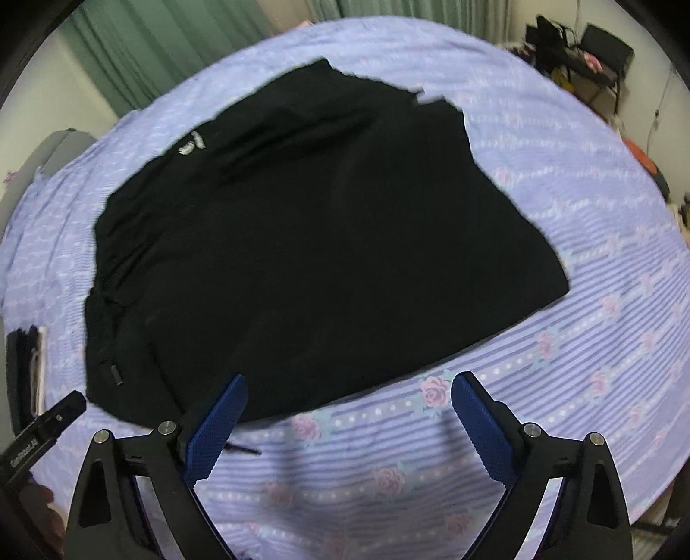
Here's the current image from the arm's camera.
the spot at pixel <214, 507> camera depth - 0.145 m.
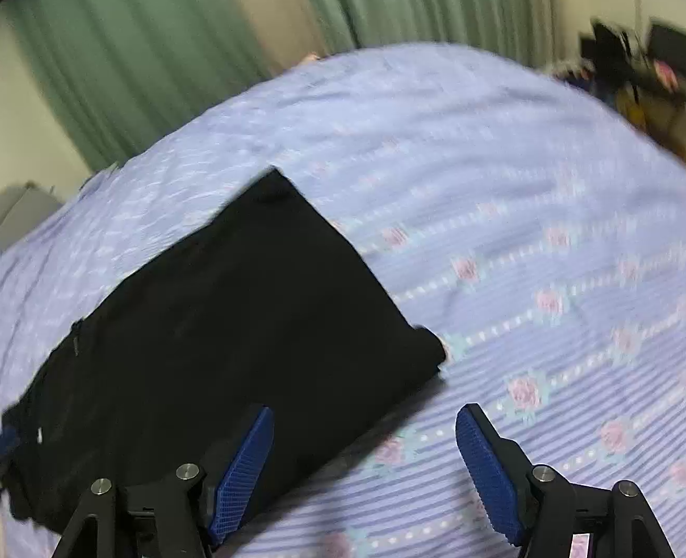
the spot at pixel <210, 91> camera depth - 1.622 m.
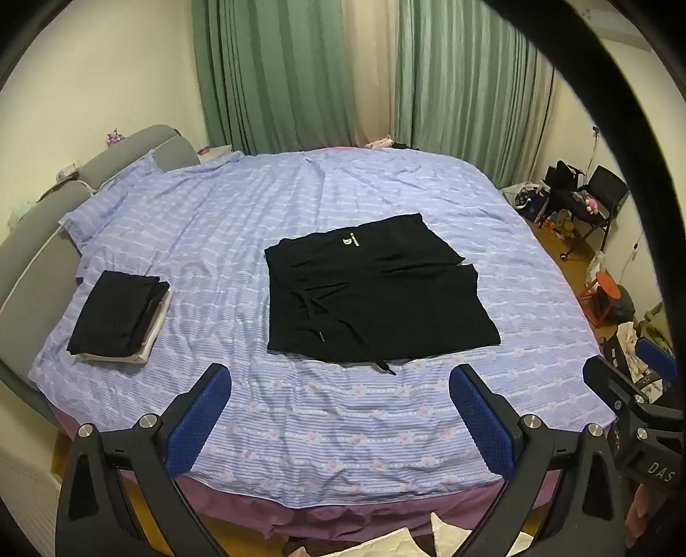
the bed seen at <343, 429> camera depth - 0.431 m.
